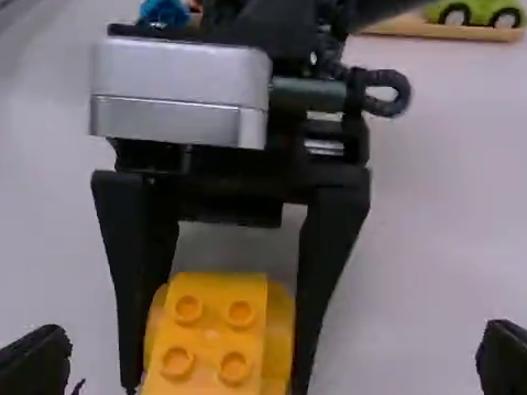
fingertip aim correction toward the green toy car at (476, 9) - right: 19.2 cm, then up: 4.9 cm
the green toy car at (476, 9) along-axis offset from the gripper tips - 37.5 cm
